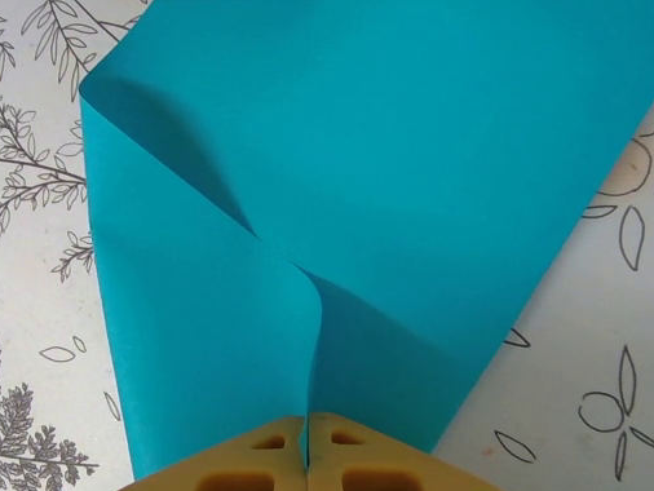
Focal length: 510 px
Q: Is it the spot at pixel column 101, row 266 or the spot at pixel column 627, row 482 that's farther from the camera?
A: The spot at pixel column 101, row 266 is more distant.
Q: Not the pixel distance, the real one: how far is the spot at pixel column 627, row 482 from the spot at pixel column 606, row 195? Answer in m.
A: Around 0.047m, point to point.
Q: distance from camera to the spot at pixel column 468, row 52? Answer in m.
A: 0.093m, roughly.
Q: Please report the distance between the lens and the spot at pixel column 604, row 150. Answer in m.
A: Roughly 0.088m.
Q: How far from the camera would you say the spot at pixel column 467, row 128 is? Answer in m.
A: The depth is 0.092m.
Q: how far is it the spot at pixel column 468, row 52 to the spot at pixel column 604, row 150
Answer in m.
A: My estimate is 0.029m.
